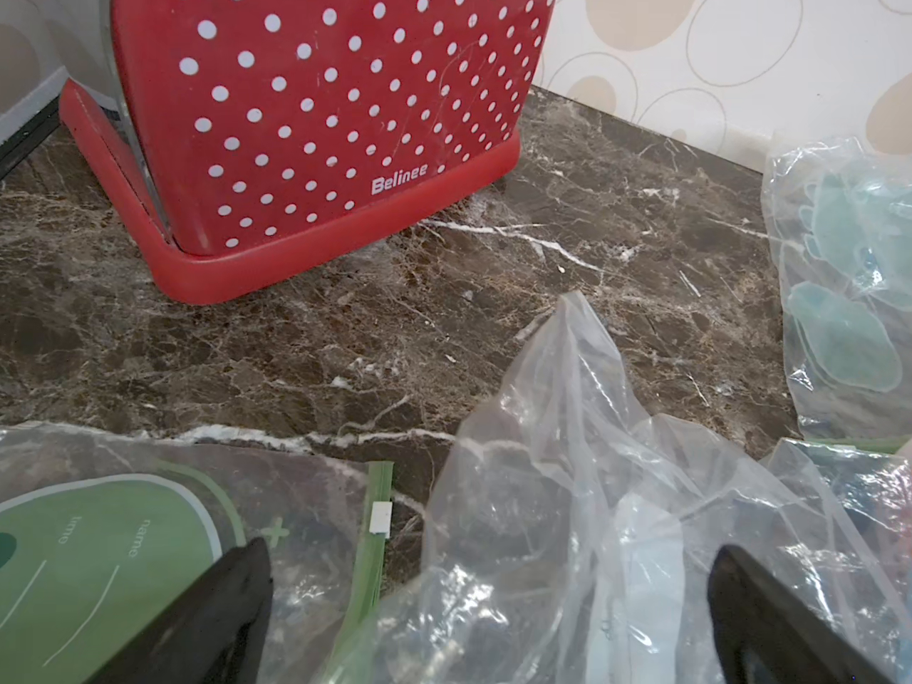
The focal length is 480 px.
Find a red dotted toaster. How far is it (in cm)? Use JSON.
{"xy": [329, 50], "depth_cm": 20.8}
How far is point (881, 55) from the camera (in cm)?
47.7
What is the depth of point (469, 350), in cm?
31.5
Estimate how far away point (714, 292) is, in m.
0.409
